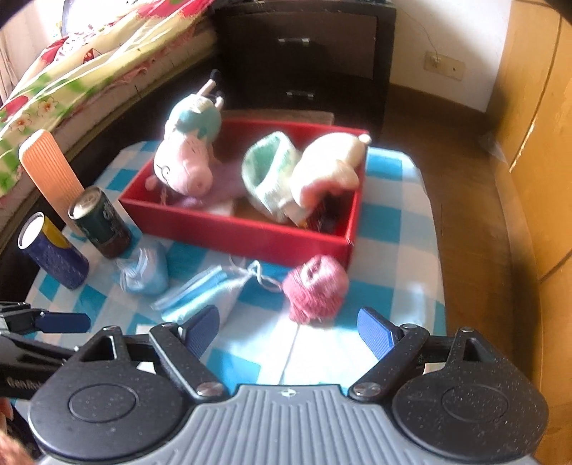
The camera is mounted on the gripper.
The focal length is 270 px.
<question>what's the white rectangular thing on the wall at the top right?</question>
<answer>it looks like a wall power outlet.</answer>
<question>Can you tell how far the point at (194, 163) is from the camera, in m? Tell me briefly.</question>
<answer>The point at (194, 163) sits about 0.290 m away.</answer>
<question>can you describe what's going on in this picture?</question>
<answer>a low table with a checked top stands in a room beside a bed and a dark chest of drawers. on it there's an open container with soft toys in it, plus two cans, a fuzzy ball and some crumpled cloth or plastic. black gripper parts reach in from the bottom of the view.</answer>
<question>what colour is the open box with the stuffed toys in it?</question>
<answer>the box is red.</answer>
